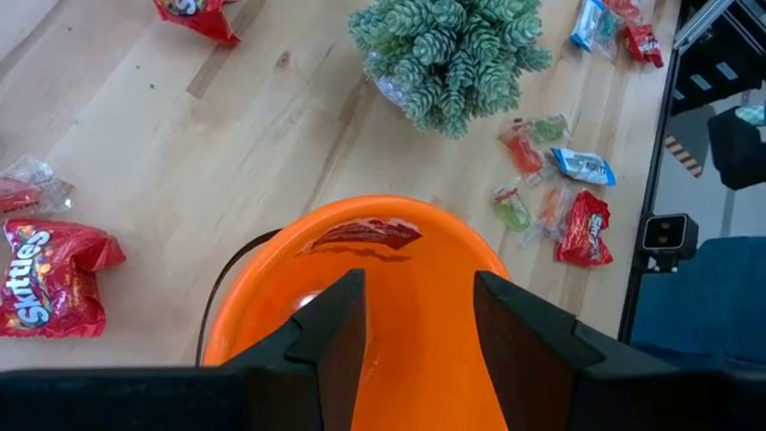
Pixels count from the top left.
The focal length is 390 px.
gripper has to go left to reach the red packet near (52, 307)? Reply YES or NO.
YES
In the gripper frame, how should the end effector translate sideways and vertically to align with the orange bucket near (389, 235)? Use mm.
9 millimetres to the left; 32 millimetres down
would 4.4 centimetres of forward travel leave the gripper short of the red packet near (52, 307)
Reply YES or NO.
YES
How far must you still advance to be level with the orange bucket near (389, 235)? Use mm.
115 millimetres
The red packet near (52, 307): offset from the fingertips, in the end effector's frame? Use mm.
203 millimetres to the left; 68 millimetres down; 93 millimetres forward
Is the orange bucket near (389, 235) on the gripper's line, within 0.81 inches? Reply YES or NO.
NO
